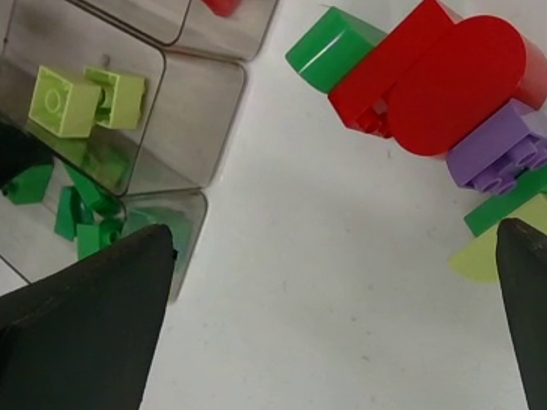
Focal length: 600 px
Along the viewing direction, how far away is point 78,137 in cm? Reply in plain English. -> Its depth is about 34.6 centimetres.
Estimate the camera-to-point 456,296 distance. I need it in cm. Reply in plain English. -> 26.7 centimetres.
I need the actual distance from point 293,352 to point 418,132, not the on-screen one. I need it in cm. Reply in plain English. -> About 15.0 centimetres, straight-line.
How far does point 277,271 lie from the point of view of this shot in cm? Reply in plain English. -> It's about 32.6 centimetres away.
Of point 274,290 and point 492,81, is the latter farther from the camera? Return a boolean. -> false
